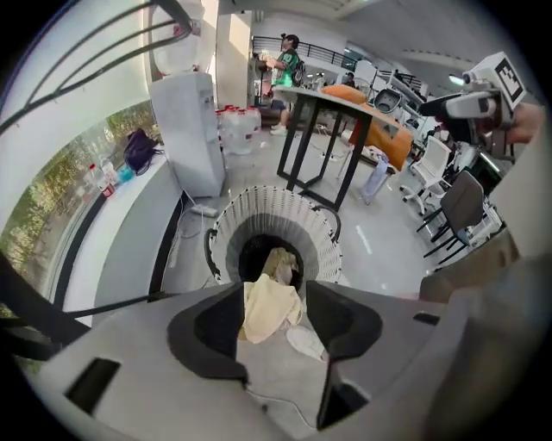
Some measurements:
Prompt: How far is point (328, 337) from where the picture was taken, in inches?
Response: The depth is 2.4 in.

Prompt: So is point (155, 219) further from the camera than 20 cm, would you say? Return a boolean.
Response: True

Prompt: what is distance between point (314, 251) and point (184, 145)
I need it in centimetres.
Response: Just about 90.8 cm.

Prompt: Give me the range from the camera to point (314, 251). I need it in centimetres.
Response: Depth: 50.5 cm.

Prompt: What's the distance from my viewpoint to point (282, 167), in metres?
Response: Point (282, 167) sits about 1.161 m away.

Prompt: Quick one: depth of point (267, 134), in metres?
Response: 2.029 m.

